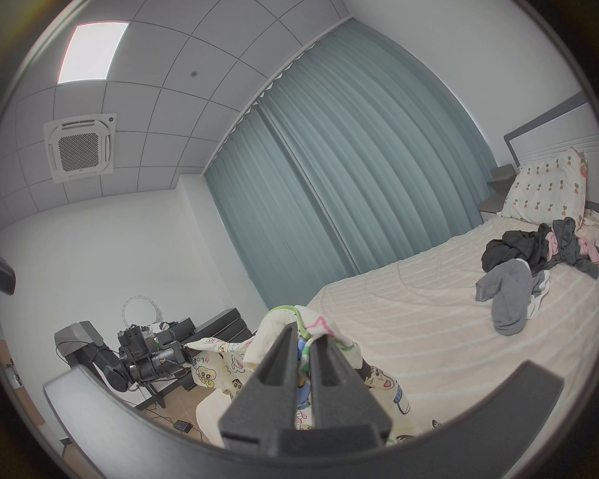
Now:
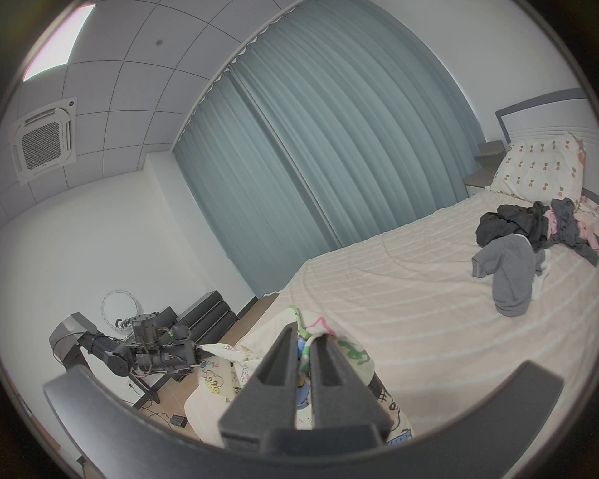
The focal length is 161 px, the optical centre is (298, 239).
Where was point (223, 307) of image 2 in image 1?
[240, 324]
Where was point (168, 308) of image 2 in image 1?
[188, 319]
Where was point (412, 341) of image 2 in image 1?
[415, 357]
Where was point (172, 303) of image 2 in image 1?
[191, 316]
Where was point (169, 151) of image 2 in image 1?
[201, 174]
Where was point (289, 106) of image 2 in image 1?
[313, 140]
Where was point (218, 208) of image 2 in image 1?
[243, 230]
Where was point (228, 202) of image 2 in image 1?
[254, 225]
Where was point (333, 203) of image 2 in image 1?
[352, 231]
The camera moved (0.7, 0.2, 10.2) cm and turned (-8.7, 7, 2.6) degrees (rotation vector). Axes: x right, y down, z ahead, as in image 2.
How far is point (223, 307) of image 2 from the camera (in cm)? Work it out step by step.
Same point in image 1: (240, 324)
Lens distortion: too large to triangulate
Depth by eye ≈ 204.7 cm
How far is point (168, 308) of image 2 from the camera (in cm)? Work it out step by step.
Same point in image 1: (188, 319)
Lens distortion: too large to triangulate
Depth by eye ≈ 147.8 cm
